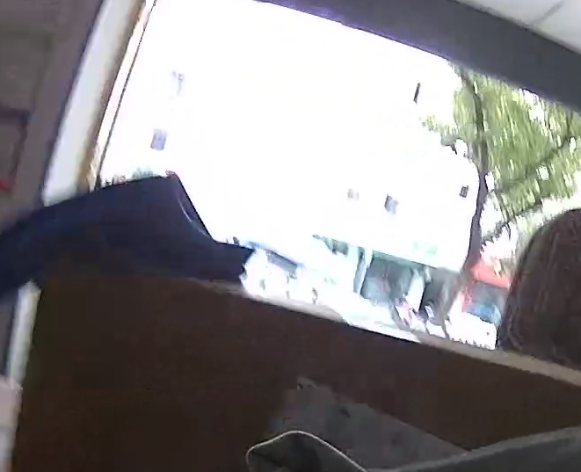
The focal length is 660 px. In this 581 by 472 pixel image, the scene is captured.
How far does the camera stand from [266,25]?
367.6 cm

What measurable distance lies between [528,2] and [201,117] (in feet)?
6.489

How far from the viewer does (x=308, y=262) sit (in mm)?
3849

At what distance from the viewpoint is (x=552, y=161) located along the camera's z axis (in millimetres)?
3867

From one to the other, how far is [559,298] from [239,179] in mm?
2745

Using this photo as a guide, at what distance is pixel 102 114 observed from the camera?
1.997 meters

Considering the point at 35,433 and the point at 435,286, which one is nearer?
the point at 35,433

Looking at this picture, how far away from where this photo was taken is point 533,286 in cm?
120.3

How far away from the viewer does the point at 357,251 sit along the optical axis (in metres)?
3.858

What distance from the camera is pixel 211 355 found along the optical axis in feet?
1.208

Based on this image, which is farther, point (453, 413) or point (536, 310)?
point (536, 310)

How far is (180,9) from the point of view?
11.790 ft

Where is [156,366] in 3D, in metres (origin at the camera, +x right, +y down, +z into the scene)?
(-0.077, 0.072, 0.364)

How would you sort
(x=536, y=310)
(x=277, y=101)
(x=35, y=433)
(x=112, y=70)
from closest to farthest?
(x=35, y=433) → (x=536, y=310) → (x=112, y=70) → (x=277, y=101)

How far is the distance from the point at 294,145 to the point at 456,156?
3.169 ft

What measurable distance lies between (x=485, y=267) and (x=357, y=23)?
1.644 meters

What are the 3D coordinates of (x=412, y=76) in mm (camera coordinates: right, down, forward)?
(701, -960, 3805)

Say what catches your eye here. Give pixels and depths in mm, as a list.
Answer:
- tall brown cardboard box (228, 422): 368 mm
